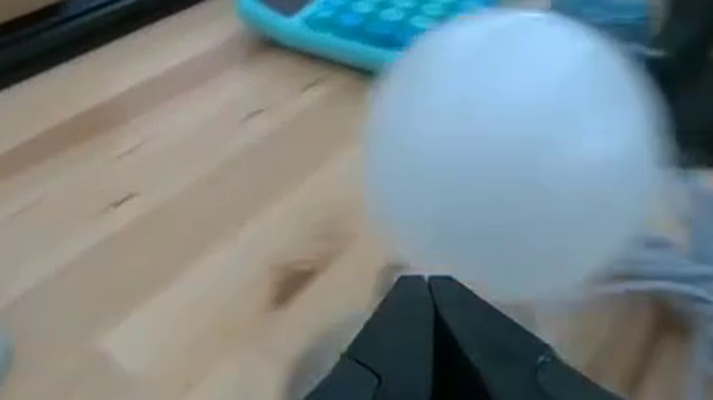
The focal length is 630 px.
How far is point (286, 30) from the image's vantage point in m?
0.38

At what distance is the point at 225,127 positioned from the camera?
34.2 centimetres

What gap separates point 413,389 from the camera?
0.217 feet

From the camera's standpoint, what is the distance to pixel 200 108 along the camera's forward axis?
35.4cm

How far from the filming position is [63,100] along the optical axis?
1.164 ft

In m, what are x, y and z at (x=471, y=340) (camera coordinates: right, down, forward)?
(0.014, 0.017, 0.078)

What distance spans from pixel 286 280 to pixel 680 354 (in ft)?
0.53

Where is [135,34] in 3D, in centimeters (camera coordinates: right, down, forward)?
(-14.3, -10.7, 41.1)

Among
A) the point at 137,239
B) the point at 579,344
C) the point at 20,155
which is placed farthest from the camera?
the point at 20,155

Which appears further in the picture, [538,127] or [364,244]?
[364,244]

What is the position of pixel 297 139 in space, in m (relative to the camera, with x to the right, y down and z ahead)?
(-0.031, -0.032, 0.338)

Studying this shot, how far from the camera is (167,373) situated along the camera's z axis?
23.1 centimetres

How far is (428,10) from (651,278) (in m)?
0.21

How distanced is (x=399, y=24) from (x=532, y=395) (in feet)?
1.10

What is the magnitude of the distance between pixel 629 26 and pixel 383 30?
0.479 ft

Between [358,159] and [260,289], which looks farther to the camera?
[358,159]

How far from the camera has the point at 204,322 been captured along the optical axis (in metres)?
0.25

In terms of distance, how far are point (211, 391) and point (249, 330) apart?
0.03 meters

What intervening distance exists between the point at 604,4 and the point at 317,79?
181mm

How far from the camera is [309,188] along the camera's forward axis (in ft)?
1.01

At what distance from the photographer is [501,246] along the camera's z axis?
0.474 feet

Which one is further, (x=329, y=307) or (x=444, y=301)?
(x=329, y=307)

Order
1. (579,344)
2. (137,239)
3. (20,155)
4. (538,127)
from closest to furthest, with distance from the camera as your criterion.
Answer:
(538,127) → (579,344) → (137,239) → (20,155)
